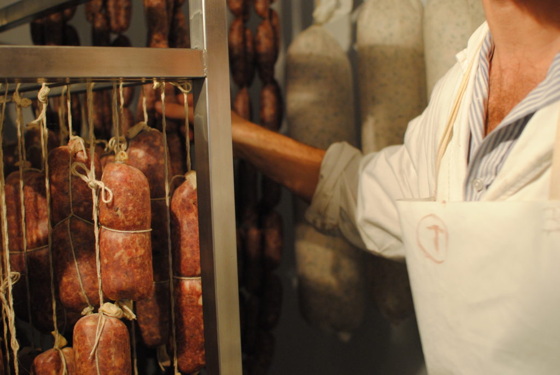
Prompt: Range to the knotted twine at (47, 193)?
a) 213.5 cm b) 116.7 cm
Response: b) 116.7 cm

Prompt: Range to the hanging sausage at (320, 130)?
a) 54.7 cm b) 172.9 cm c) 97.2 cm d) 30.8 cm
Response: b) 172.9 cm

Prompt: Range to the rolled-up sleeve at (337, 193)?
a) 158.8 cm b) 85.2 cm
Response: a) 158.8 cm

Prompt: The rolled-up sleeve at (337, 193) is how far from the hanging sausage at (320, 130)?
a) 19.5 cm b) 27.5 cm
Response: a) 19.5 cm

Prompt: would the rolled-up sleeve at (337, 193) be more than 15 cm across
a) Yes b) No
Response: b) No

